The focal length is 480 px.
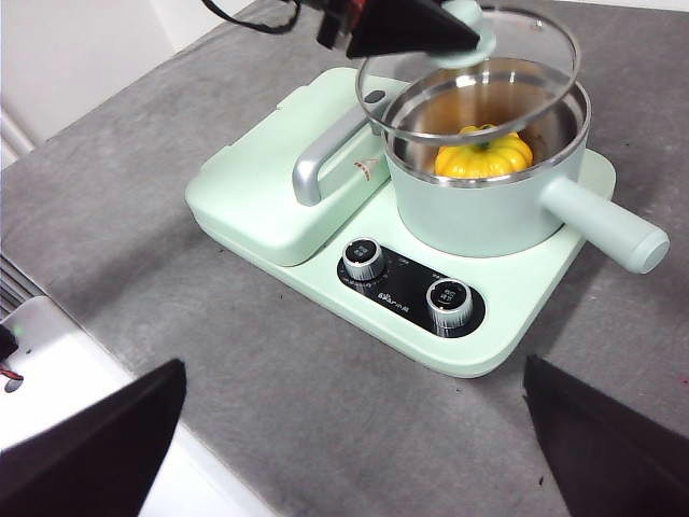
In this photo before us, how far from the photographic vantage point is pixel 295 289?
1.471 ft

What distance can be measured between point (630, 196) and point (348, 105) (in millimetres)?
297

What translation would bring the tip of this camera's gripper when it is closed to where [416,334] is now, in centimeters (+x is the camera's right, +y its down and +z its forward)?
(4.7, 2.9, 24.3)

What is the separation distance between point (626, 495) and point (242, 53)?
0.92 meters

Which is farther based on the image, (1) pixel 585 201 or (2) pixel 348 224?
(2) pixel 348 224

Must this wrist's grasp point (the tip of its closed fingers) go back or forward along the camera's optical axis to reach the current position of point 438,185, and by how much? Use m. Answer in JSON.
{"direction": "forward", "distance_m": 0.228}

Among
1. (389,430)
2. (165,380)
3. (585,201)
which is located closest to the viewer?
(165,380)

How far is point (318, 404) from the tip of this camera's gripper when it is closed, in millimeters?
300

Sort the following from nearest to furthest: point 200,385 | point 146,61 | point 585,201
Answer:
point 585,201 < point 200,385 < point 146,61

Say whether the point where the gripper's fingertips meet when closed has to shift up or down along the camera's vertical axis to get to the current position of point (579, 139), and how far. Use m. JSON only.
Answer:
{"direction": "up", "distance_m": 0.111}

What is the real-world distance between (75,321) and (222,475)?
26.9 cm

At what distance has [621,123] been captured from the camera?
54.2 cm

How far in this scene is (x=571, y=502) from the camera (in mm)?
101

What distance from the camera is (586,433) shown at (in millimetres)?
93

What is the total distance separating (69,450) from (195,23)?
4.923 ft

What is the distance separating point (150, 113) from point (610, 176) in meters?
0.69

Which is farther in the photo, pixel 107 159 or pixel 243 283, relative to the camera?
pixel 107 159

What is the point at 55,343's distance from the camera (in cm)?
51.5

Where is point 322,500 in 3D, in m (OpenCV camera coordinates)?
(-0.023, 0.179, 0.358)

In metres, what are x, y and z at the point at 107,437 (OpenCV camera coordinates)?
(-0.045, 0.033, 0.090)

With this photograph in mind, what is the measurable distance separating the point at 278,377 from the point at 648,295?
1.054ft

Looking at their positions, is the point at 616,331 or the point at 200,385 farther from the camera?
the point at 200,385

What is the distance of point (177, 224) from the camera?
1.968 ft

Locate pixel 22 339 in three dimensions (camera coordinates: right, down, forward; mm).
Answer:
(-360, 90, 529)

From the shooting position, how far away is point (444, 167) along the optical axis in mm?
412

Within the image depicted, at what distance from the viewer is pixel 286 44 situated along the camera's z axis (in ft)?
2.81

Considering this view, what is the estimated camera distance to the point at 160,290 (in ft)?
1.75
